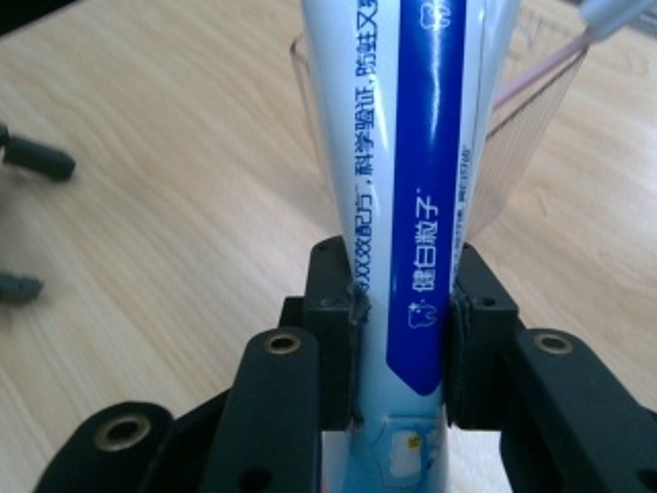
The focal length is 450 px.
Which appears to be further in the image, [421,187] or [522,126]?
[522,126]

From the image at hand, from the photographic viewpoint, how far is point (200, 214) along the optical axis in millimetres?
305

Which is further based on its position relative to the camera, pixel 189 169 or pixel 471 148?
pixel 189 169

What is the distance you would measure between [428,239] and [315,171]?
0.246m

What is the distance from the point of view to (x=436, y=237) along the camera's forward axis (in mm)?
75

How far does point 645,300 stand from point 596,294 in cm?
2.7

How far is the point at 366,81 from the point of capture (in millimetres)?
69

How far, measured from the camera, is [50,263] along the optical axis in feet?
0.972

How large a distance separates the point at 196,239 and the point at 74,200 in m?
0.101

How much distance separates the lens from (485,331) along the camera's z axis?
0.074 m

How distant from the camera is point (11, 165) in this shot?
31.0 cm

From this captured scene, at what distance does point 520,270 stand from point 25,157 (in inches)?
12.97

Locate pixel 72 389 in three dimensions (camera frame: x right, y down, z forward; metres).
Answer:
(-0.140, 0.079, 0.251)

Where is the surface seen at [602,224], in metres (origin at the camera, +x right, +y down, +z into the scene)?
(0.171, -0.013, 0.269)

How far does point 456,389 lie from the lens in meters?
0.077

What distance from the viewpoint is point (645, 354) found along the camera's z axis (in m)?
0.227

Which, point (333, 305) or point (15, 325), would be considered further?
point (15, 325)

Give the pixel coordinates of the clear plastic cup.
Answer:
(520, 132)
